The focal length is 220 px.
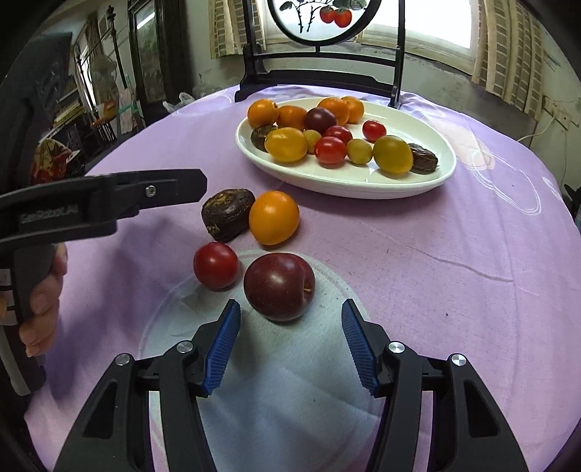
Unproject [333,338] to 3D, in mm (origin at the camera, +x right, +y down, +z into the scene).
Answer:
(24, 53, 121)

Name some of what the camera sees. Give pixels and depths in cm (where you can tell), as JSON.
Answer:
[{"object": "dark red plum", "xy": [279, 287], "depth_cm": 11.2}, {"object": "white plate", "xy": [363, 182]}, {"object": "dark wrinkled fruit", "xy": [228, 214], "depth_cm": 15.7}, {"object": "red tomato", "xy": [215, 265], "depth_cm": 12.9}, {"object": "round painted panel", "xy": [325, 18]}]

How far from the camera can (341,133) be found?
0.209m

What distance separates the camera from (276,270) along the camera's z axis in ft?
0.378

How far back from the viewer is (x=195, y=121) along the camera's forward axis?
347 millimetres

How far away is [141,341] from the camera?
0.390ft

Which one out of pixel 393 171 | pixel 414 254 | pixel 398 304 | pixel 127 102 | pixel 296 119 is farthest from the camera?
pixel 127 102

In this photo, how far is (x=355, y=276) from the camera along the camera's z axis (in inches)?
5.65

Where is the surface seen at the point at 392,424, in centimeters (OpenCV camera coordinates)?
(2.7, 4.7, 4.1)

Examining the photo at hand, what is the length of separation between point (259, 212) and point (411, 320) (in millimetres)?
123

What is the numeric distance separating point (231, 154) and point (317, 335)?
228 mm

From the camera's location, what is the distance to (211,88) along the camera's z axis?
1174 mm

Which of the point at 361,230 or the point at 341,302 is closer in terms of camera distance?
the point at 341,302

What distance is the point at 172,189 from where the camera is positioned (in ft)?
0.307

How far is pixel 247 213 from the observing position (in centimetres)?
16.2

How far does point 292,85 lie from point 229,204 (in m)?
0.477

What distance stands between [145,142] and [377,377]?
18.28 inches

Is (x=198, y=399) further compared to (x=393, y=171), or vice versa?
(x=393, y=171)
